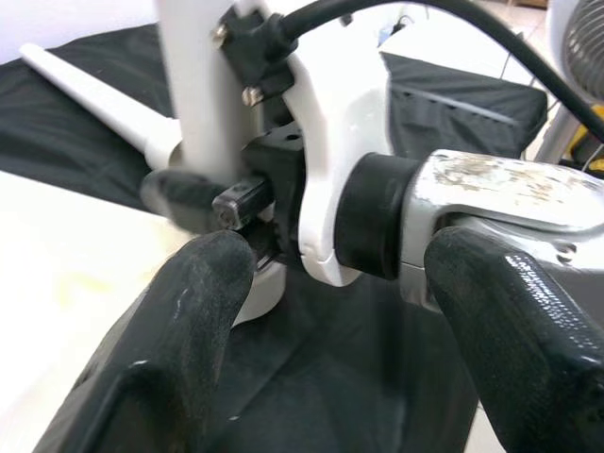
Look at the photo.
What is the depth value of pixel [329, 401]?
About 0.181m
What is the depth value of pixel [120, 282]?
About 0.214m
What is the depth value of pixel [329, 120]?
About 0.125m
